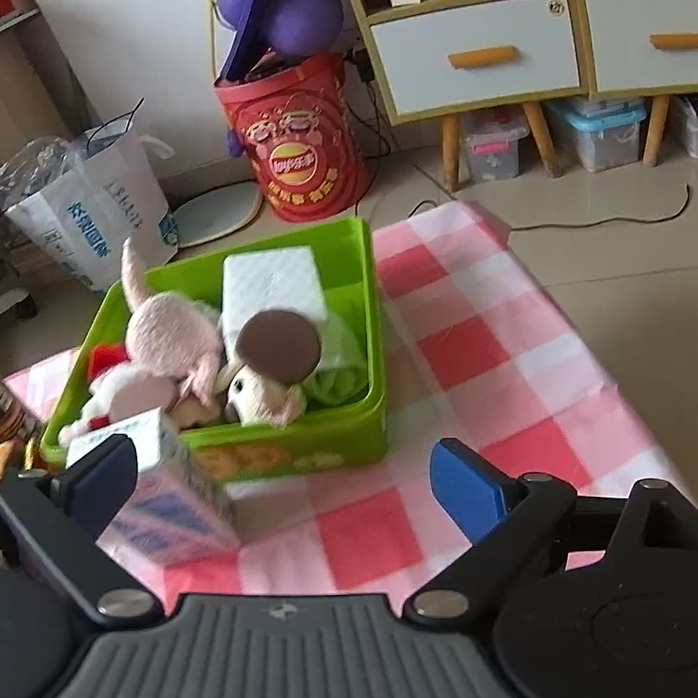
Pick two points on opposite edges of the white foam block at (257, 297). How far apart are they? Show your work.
True size ≈ 7.2 cm
Edges: (223, 307), (320, 280)
Apparent size = sqrt((320 - 223)^2 + (307 - 280)^2) = 101 px
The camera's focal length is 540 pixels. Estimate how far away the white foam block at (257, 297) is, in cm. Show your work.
Distance from the camera = focal length * true size / apparent size = 540 * 7.2 / 101 = 38.5 cm
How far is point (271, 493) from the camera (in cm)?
35.0
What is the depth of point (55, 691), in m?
0.04
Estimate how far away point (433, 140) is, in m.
1.19
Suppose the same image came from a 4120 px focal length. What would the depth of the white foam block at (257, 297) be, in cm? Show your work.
Distance from the camera = focal length * true size / apparent size = 4120 * 7.2 / 101 = 293.7 cm
